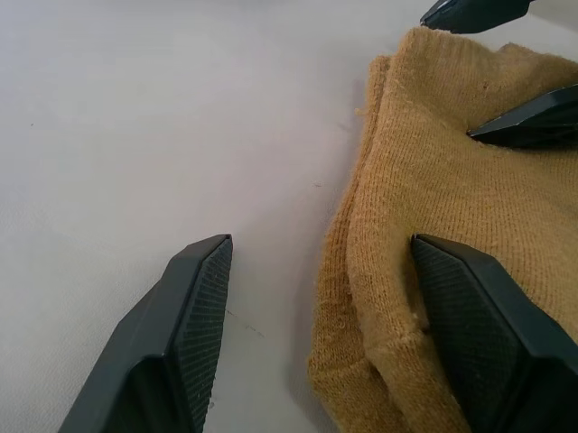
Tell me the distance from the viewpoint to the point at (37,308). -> About 8.5 centimetres from the camera.
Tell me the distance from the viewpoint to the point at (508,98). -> About 14.4 centimetres from the camera.
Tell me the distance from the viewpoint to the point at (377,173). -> About 10.9 centimetres from the camera.
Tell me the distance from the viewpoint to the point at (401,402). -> About 7.3 centimetres from the camera.
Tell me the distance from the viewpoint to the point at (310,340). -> About 9.1 centimetres from the camera.
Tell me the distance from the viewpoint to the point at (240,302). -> About 9.5 centimetres from the camera.
